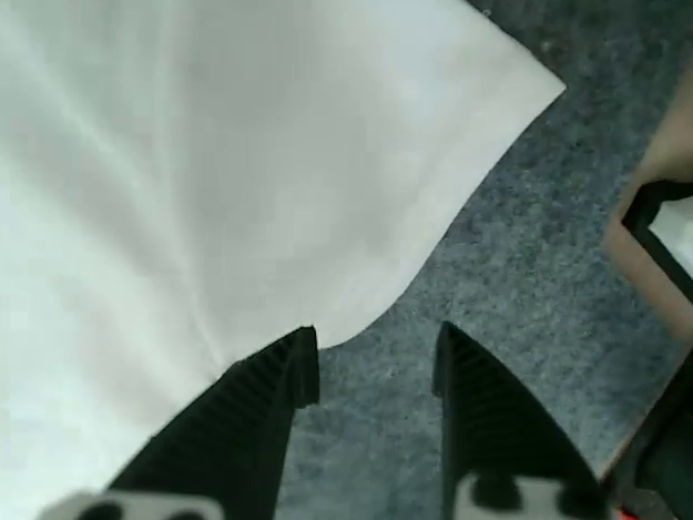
Operator: Range to the point at column 327, row 333 in cm?
Robot: Roughly 17.9 centimetres.
Operator: Tell me the distance from the camera to the white shirt seen at column 214, row 159. Measure in cm.
Robot: Roughly 15.1 centimetres.
Operator: How far are the point at column 587, row 156 and the white shirt seen at column 214, row 159 from each other in cm?
Robot: Roughly 11.3 centimetres.
Operator: The point at column 342, row 237 closer than 40 centimetres to the lens?
Robot: Yep.
